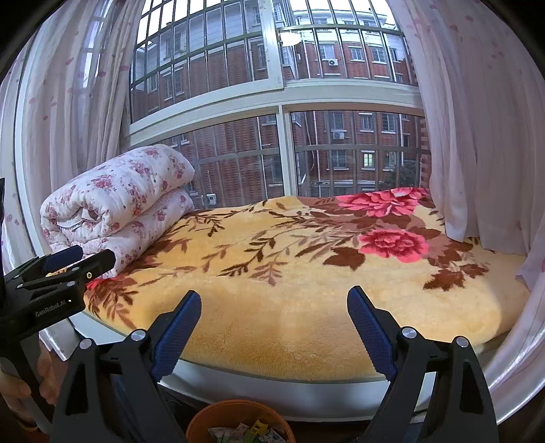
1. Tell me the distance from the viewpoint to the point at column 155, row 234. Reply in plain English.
The camera is separated from the point at column 155, row 234 by 63.6 cm.
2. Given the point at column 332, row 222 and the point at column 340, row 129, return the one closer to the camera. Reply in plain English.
Of the point at column 340, row 129 and the point at column 332, row 222, the one nearer the lens is the point at column 332, row 222.
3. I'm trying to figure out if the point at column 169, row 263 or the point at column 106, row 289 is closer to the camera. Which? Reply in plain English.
Weighing the point at column 169, row 263 against the point at column 106, row 289 for camera distance, the nearer is the point at column 106, row 289.
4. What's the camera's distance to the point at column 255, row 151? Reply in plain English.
The point at column 255, row 151 lies at roughly 92.7 cm from the camera.
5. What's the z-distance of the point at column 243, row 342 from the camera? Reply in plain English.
Measured from the camera, the point at column 243, row 342 is 27.3 cm away.
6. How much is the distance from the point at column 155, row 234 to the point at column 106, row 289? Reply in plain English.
The distance separating the point at column 155, row 234 and the point at column 106, row 289 is roughly 28.8 cm.
